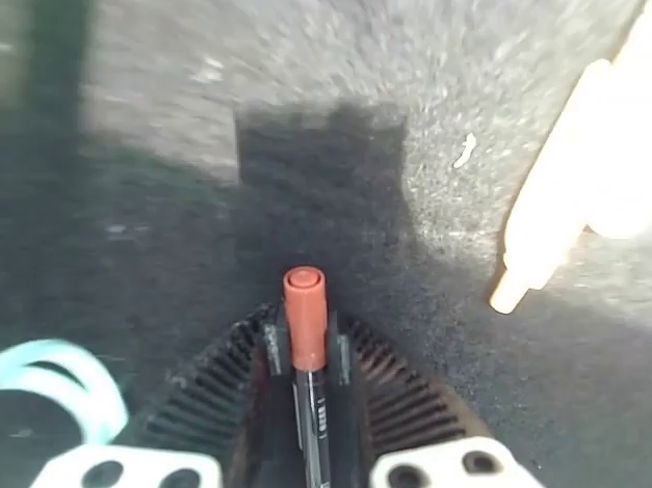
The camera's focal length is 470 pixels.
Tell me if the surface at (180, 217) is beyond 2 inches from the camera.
yes

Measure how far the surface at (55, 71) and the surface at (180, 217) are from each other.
It's about 1.6 inches.

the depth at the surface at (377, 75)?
Depth: 3.8 inches.

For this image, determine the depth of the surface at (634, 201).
4.3 inches from the camera.

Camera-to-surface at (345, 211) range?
Close to 4.5 inches.

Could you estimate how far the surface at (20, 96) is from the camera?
About 4.1 inches from the camera.

